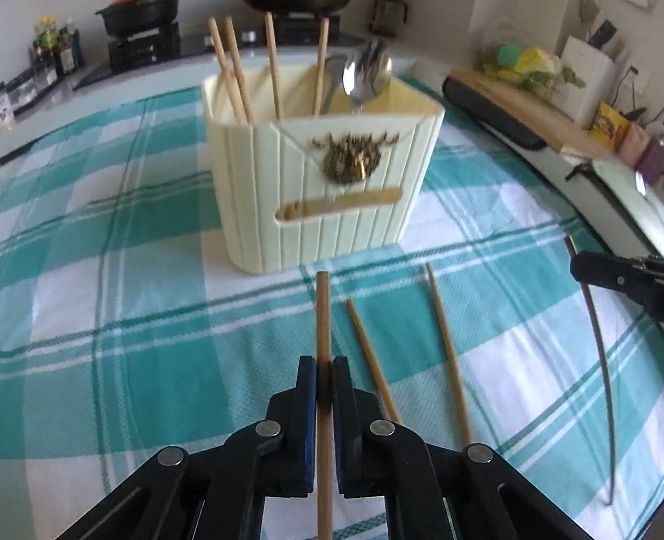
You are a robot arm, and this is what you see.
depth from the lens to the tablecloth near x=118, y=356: 18.1 cm
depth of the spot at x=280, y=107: 23.2 cm
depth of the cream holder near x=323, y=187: 19.8 cm
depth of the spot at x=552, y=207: 37.0 cm
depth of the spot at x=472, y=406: 18.9 cm
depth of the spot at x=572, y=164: 35.3 cm
